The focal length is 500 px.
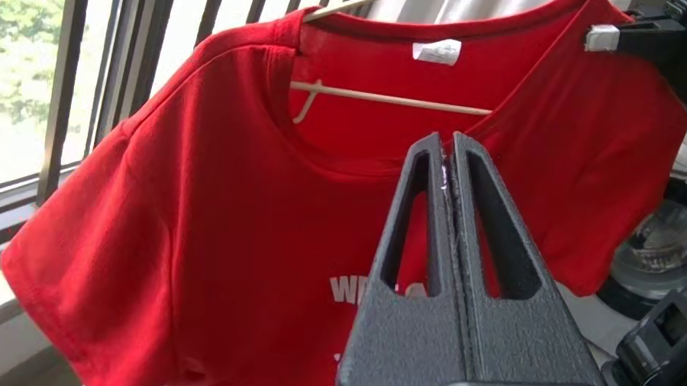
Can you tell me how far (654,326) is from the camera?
614mm

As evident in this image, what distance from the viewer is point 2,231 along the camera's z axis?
917 mm

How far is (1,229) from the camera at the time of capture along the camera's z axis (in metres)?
0.916

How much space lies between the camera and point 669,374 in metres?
0.592

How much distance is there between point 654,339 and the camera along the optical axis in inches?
24.08
